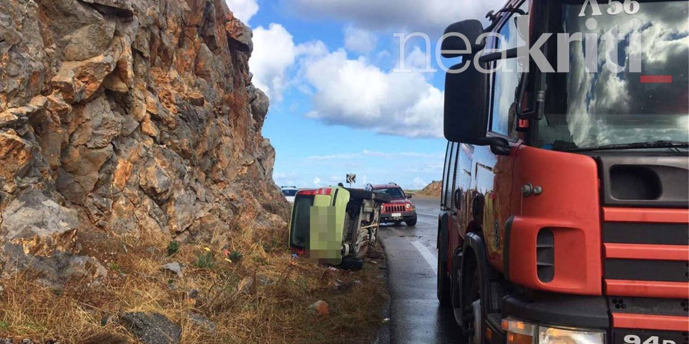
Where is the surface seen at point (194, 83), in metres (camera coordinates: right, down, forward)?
(-3.49, -2.05, 12.84)

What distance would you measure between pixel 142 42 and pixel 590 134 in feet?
30.2

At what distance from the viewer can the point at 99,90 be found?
893 cm

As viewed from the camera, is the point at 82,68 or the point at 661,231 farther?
the point at 82,68

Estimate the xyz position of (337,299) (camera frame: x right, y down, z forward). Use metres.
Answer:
(-0.10, 1.81, 7.85)

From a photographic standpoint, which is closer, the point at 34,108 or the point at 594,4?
the point at 594,4

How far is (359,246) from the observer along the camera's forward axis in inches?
440

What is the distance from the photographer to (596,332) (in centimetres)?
291

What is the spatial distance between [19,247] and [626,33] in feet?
19.1

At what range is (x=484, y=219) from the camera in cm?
420

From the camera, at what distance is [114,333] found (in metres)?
4.89

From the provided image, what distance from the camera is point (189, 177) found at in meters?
11.2

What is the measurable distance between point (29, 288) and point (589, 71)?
512cm

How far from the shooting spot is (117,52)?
9273mm

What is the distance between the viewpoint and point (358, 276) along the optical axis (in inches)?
393

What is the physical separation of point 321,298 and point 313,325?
1.35 m

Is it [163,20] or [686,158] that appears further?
[163,20]

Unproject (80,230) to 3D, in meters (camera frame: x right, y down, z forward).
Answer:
(-3.61, 0.80, 7.57)

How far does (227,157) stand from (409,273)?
5907 millimetres

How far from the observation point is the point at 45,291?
5270mm

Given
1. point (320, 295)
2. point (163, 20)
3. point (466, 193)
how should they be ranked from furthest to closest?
point (163, 20), point (320, 295), point (466, 193)

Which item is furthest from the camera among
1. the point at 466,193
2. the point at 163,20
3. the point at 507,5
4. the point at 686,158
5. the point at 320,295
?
the point at 163,20

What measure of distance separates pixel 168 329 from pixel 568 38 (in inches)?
167
